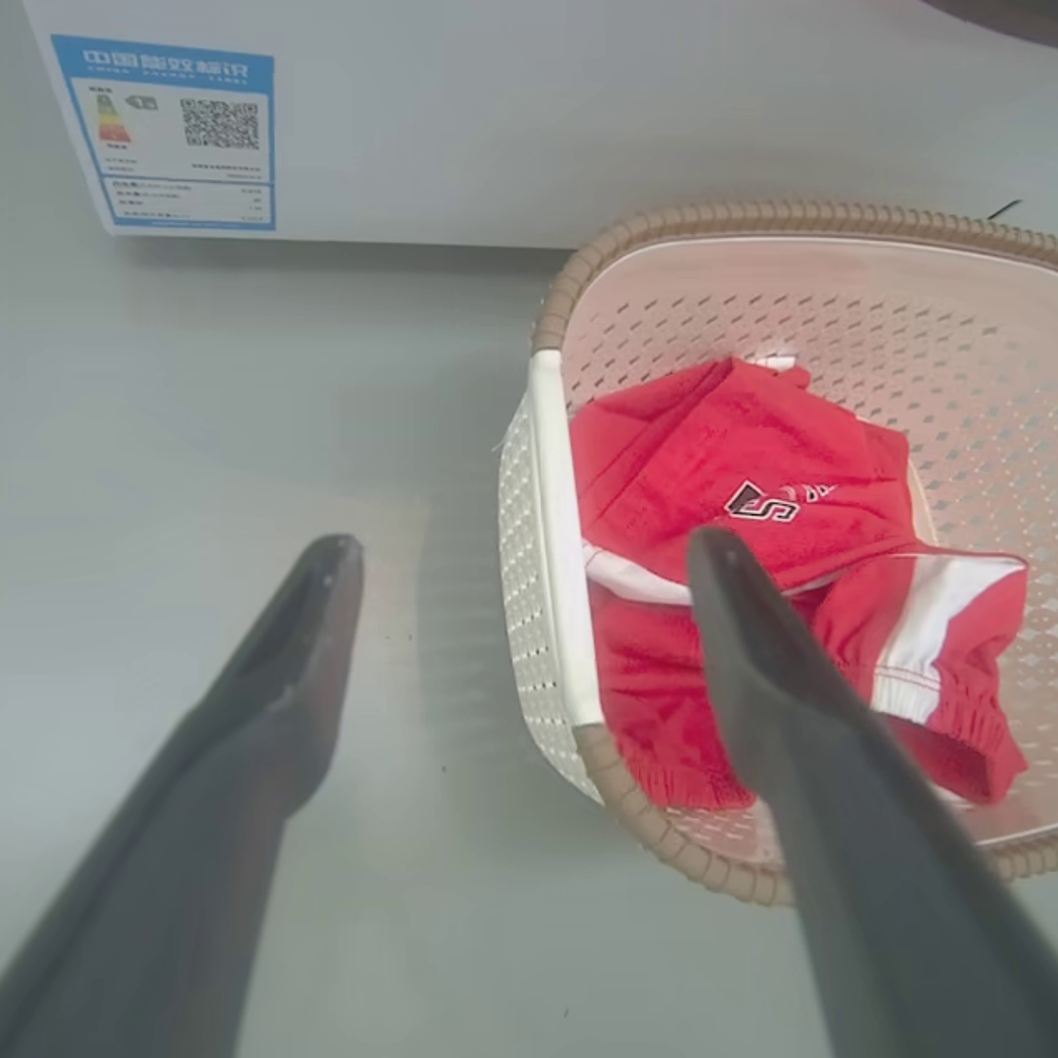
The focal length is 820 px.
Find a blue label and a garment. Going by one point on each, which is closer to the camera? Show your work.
Blue label: at (175, 103), depth ≈ 29.8 cm
Garment: at (714, 448), depth ≈ 36.7 cm
Comparison: 29.8 < 36.7
Answer: blue label
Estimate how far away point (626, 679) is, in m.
0.324
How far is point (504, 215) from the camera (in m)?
0.390
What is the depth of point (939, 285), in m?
0.381
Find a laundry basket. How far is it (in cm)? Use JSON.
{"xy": [965, 328], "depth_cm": 40.2}
